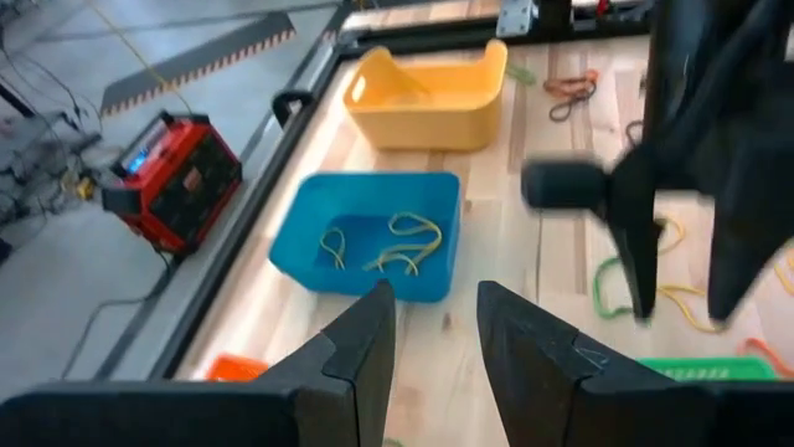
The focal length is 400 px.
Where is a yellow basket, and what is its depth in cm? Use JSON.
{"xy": [412, 116], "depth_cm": 48.8}
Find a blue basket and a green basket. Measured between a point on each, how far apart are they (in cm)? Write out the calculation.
Blue basket: pixel (351, 203), depth: about 48.6 cm
Green basket: pixel (717, 368), depth: about 27.0 cm
Offset in the image plane: about 30.2 cm
Depth offset = 48.6 - 27.0 = 21.6 cm
Straight-line distance = sqrt(offset in the image plane^2 + depth offset^2) = sqrt(30.2^2 + 21.6^2) = 37.1 cm
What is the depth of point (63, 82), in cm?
324.0
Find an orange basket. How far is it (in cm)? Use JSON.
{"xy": [236, 368], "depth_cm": 35.7}
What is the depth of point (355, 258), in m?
0.461
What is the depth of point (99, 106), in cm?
282.5
